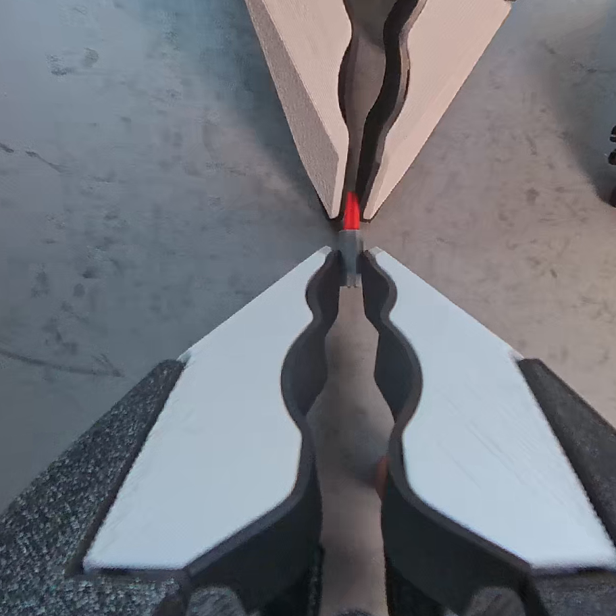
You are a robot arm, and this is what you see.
Q: Could you estimate how far the spot at pixel column 468, row 343 is from the camera? Tell me briefly.
A: About 96mm from the camera.
Q: is the spot at pixel column 485, row 125 nearer to camera compared to the spot at pixel column 265, row 304
A: no
Q: Checking: how far is the spot at pixel column 138, row 312 from my camera right now? Tell me briefly.
A: I'd estimate 150mm.
Q: which is deeper the spot at pixel column 568, row 292 or the spot at pixel column 542, row 467
Tell me briefly.
A: The farther one is the spot at pixel column 568, row 292.
Q: Report the depth value at the spot at pixel column 290, row 157. Tell me briefly.
A: 163mm.
